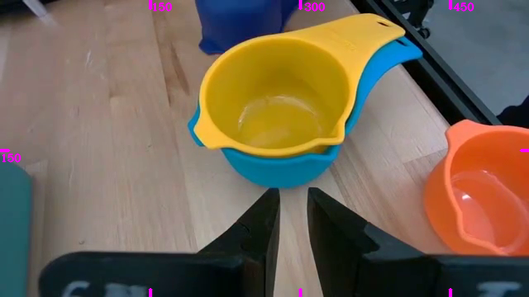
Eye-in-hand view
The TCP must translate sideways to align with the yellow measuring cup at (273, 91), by 0.6 cm to the left.
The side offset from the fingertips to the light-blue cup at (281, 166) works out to 0.3 cm to the left.
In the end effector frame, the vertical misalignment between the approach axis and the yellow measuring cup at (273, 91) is 3.1 cm up.
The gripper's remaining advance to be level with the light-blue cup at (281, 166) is 2.1 cm.
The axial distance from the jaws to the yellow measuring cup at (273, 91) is 9.1 cm.
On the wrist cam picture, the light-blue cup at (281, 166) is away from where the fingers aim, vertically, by 0.5 cm up.
